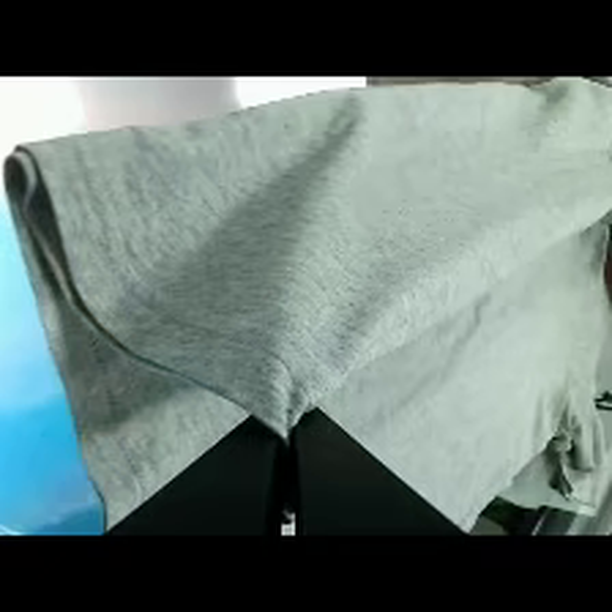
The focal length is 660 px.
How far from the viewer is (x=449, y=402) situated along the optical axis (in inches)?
16.82

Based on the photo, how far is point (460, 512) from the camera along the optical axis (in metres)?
0.44

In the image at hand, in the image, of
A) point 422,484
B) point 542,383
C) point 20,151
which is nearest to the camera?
point 20,151

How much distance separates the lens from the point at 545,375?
56.2 cm

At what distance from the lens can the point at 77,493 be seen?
0.710 feet

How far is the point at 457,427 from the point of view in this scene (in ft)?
1.43

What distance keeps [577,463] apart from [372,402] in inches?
14.70

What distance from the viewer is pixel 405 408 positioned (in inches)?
15.24

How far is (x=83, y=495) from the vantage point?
0.714 feet

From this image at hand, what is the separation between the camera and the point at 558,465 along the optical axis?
633 millimetres

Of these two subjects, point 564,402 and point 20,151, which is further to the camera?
point 564,402

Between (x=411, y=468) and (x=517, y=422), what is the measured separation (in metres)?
0.16

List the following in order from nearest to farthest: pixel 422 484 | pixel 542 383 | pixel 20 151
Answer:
pixel 20 151 → pixel 422 484 → pixel 542 383

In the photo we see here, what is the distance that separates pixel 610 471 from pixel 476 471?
1.255 feet

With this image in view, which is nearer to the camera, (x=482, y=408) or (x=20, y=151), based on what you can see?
(x=20, y=151)

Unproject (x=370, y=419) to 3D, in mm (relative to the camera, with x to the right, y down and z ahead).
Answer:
(46, 57, 360)

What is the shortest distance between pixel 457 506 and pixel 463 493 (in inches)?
0.40

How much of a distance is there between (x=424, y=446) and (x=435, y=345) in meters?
0.06

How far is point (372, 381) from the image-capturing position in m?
0.36

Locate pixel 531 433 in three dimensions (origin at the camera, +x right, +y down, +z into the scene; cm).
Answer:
(20.2, 9.6, 54.0)

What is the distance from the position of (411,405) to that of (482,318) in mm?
108

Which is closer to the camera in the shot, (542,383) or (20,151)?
(20,151)

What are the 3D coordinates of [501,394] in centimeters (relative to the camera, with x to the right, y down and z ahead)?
(16.1, 5.9, 49.1)
